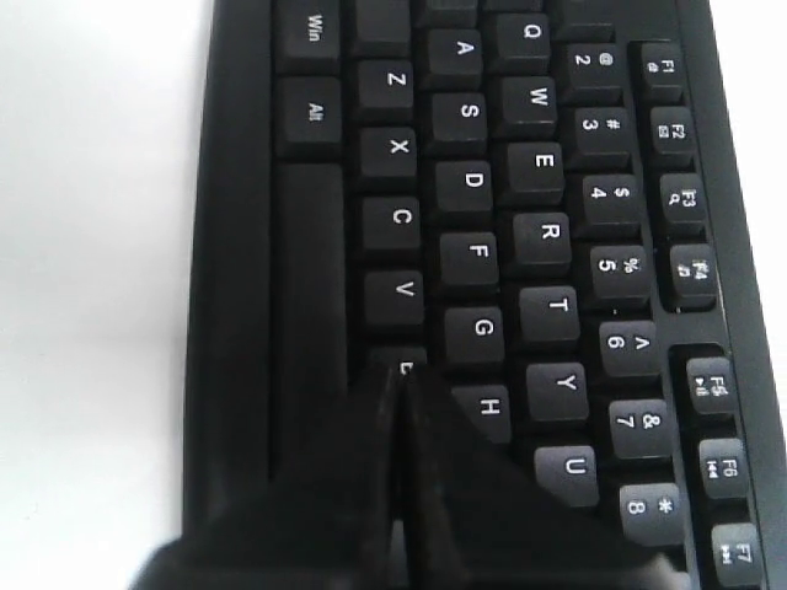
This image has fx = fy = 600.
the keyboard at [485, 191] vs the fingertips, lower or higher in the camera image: higher
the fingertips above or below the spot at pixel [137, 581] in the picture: above
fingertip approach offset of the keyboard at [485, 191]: 51mm
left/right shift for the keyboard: right by 23mm
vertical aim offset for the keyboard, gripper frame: up by 38mm
